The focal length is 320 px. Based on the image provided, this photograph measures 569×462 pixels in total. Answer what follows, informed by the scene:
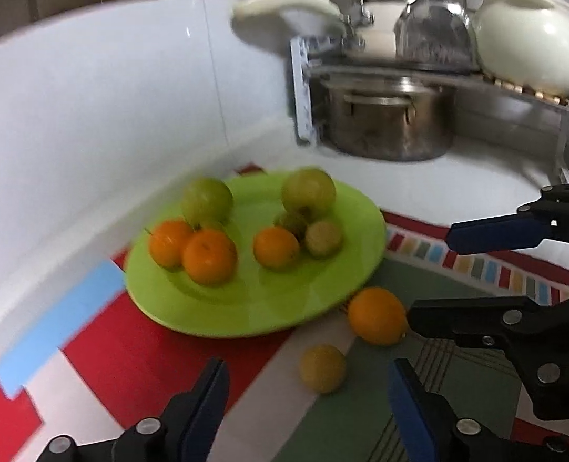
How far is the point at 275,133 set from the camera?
0.447 metres

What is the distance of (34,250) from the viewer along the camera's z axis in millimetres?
225

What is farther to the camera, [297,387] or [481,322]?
[297,387]

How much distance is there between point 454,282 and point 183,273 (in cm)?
21.2

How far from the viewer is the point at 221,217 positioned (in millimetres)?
295

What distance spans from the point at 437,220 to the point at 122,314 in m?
0.296

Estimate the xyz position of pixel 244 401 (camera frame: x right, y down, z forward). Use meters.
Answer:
(-0.024, 0.095, 0.162)

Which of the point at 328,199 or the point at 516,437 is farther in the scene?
the point at 328,199

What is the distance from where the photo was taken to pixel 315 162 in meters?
0.434

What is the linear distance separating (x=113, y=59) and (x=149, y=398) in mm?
287

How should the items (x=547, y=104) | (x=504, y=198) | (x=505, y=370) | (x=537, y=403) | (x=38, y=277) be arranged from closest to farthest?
(x=537, y=403) < (x=505, y=370) < (x=38, y=277) < (x=547, y=104) < (x=504, y=198)

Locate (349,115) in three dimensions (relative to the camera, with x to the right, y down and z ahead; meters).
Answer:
(0.082, -0.154, 0.401)

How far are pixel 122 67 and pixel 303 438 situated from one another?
1.091ft

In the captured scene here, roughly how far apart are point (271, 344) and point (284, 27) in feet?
1.431

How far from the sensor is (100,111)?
25.1cm

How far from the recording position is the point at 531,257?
229mm

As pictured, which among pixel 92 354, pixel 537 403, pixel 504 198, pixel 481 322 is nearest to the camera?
pixel 537 403

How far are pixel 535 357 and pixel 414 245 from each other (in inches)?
7.74

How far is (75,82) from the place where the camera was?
8.66 inches

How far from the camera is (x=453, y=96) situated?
0.371 metres

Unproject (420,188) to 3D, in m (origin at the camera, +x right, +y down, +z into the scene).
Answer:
(0.155, -0.053, 0.349)

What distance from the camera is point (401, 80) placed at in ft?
1.123

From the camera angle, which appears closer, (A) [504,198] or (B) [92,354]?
(B) [92,354]
